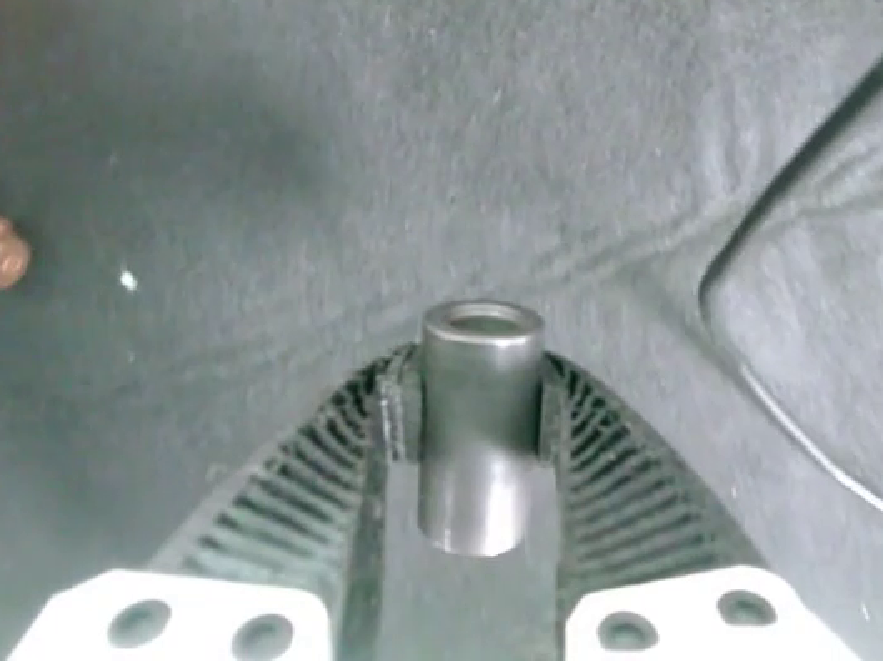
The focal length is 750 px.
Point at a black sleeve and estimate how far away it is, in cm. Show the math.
Pixel: (483, 437)
Opposite edges: (424, 428), (539, 429)
Apparent size = sqrt((539 - 424)**2 + (429 - 428)**2) = 115 px
Real size ~ 1.9 cm
Distance from the camera = focal length * real size / apparent size = 750 * 1.9 / 115 = 12.4 cm
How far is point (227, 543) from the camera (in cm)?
8.4
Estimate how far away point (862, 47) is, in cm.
18.0
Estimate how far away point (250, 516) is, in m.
0.088
